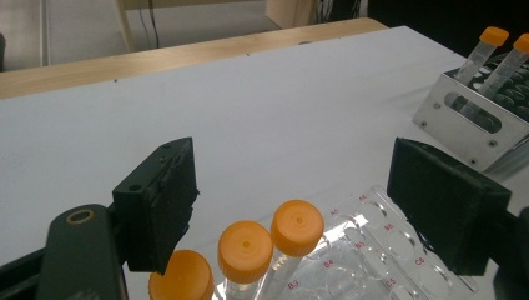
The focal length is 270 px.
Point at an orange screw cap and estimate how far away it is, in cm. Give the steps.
Location: (245, 240)
Edges: (217, 252), (271, 252)
Size in the image = 271 - 217 = 54 px
Real size ≈ 2.0 cm
Distance from the camera = focal length × real size / size in the image = 270 × 2.0 / 54 = 10.0 cm
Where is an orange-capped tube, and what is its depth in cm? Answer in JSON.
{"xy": [296, 230], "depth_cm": 10.6}
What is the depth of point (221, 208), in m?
0.25
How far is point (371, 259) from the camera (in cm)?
15.5
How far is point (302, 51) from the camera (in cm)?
46.8
